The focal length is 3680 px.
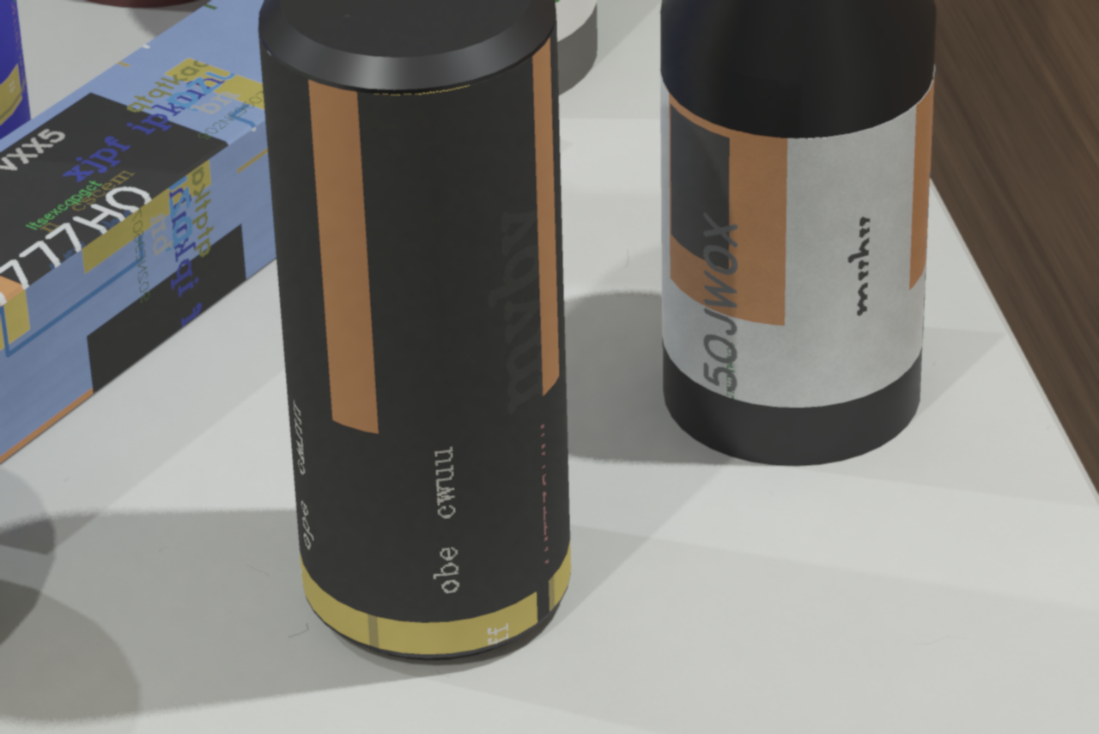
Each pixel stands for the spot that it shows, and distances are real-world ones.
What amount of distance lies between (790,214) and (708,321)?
0.112 ft

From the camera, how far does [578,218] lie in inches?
32.97

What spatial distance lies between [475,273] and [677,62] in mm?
86

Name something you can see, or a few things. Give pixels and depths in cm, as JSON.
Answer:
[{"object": "can", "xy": [421, 314], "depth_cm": 65.9}]

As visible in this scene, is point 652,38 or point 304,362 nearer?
point 304,362

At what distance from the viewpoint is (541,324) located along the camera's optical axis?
674mm

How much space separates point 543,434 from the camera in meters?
0.69

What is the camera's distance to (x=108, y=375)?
78.7cm

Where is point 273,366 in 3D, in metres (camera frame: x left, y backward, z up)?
(0.059, -0.792, 0.000)

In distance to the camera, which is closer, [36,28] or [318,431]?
[318,431]

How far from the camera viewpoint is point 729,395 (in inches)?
29.63

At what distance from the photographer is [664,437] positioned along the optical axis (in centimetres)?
76.7

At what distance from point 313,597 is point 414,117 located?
0.12 m

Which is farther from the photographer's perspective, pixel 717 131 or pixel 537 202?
pixel 717 131

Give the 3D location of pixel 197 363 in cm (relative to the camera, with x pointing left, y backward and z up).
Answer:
(7.6, -79.4, 0.1)

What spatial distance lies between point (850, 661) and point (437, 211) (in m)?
0.13

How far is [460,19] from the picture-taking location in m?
0.64

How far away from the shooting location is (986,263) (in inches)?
59.29
